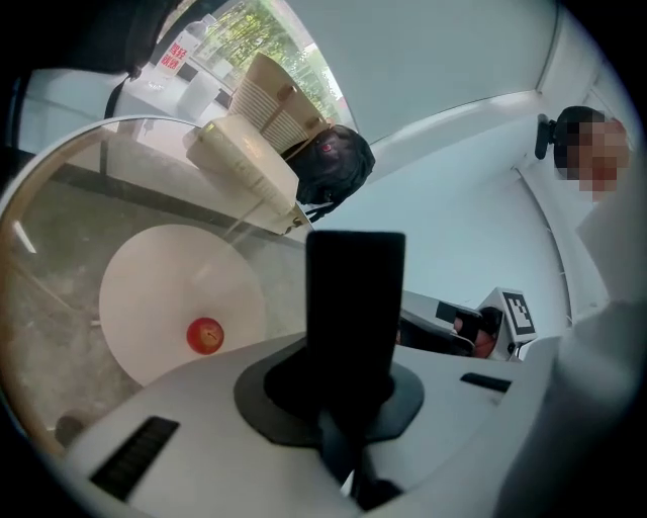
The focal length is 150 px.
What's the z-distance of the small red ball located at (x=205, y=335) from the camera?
Somewhere near 0.253 metres.
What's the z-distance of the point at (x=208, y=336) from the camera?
Somewhere near 0.256 metres.
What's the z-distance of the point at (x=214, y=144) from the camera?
Somewhere near 0.200 metres.
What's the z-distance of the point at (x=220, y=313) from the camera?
Somewhere near 0.387 metres.
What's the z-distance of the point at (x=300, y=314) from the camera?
Somewhere near 1.034 metres.
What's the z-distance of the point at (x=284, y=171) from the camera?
Somewhere near 0.353 metres.
